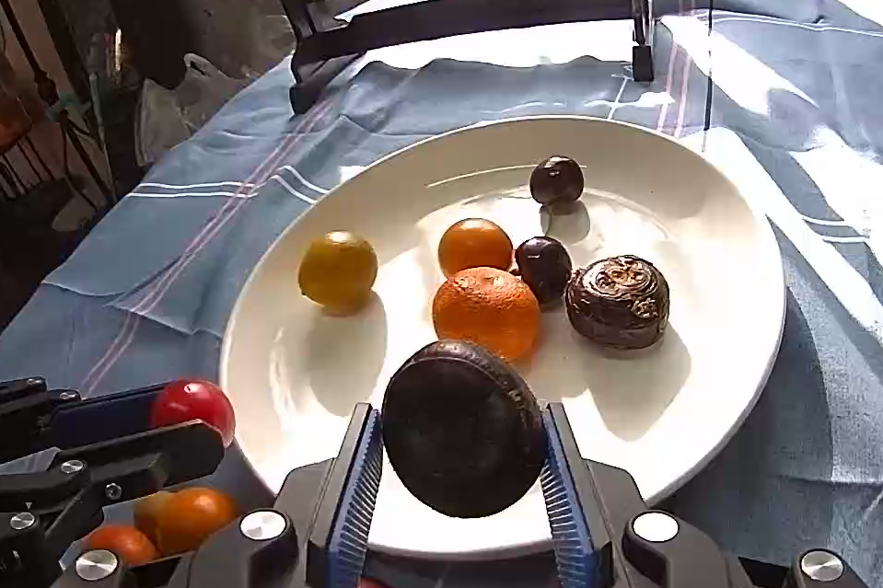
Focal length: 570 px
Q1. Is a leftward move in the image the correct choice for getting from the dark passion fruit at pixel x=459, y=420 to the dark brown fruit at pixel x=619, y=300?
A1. no

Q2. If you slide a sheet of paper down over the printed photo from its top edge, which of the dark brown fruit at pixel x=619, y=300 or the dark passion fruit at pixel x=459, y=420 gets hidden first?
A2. the dark brown fruit

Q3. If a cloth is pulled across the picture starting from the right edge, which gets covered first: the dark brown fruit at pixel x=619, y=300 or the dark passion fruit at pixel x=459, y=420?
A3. the dark brown fruit

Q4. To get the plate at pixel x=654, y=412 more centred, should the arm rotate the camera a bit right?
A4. yes

